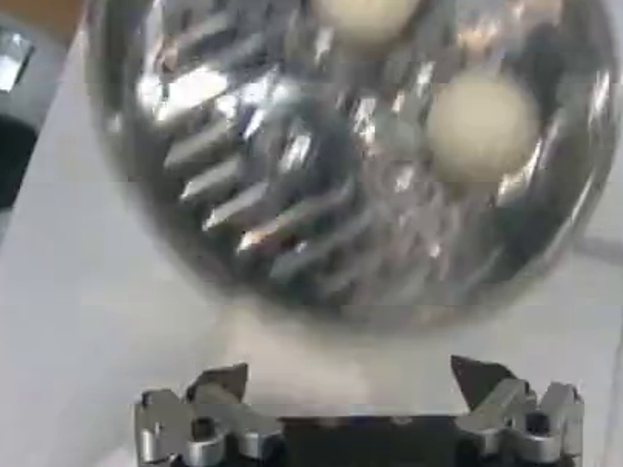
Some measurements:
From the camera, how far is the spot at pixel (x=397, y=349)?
46.7 cm
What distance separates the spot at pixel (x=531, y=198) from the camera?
30.8 cm
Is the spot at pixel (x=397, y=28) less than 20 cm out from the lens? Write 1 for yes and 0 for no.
0
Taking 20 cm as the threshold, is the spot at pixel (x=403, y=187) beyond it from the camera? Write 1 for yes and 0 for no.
1
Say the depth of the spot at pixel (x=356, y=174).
33.3 cm
